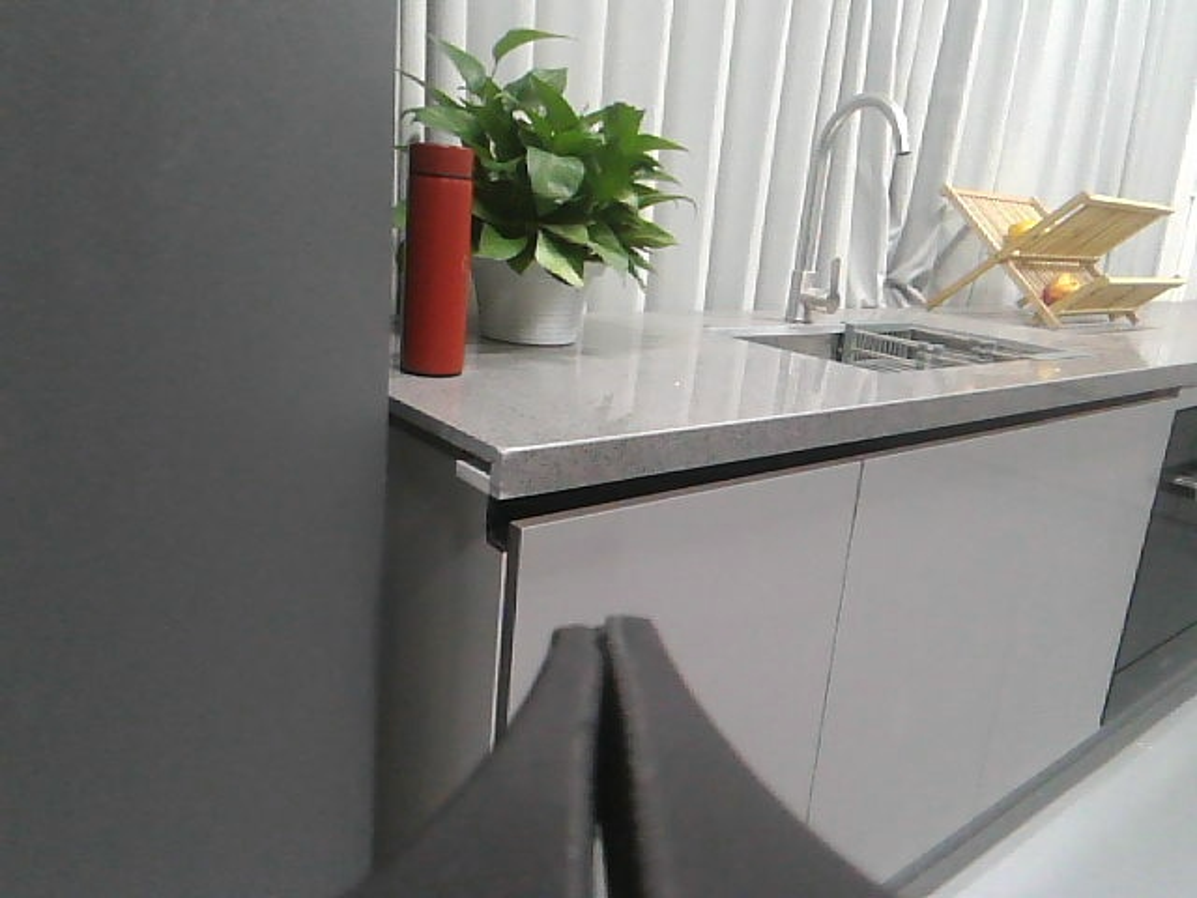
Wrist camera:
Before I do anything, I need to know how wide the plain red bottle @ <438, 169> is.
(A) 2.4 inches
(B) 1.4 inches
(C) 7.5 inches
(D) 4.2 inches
(A)
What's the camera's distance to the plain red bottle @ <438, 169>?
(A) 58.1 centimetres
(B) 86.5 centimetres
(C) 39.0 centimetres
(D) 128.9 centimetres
(B)
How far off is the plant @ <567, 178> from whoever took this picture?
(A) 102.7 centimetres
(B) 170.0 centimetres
(A)
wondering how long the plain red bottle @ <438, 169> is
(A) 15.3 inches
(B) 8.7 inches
(B)
